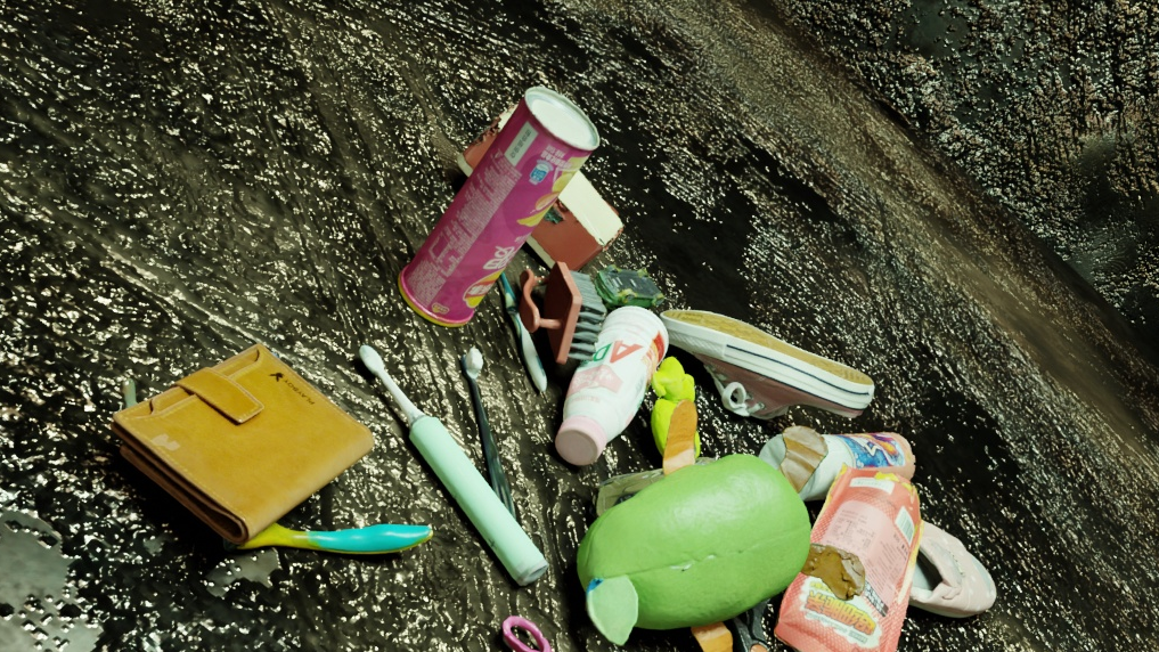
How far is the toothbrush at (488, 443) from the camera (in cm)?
83.7
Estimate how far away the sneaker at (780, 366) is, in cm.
111.3
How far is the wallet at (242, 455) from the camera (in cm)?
65.2
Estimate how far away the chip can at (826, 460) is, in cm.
111.4
